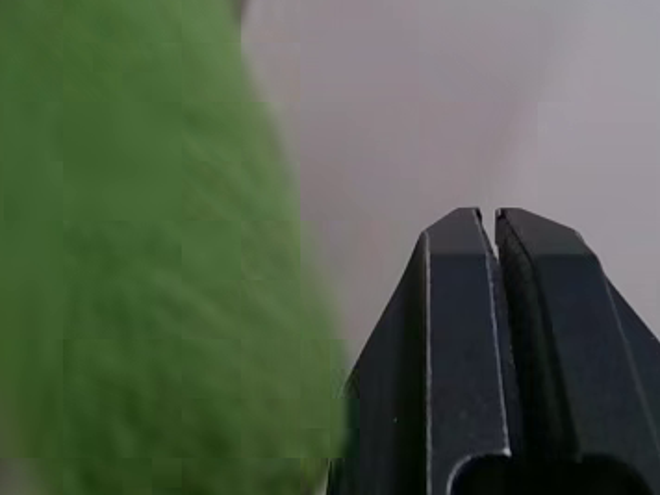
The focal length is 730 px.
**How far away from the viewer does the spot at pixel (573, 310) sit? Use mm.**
67 mm

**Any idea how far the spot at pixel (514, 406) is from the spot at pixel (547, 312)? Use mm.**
10 mm

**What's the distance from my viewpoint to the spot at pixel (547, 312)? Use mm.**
67 mm

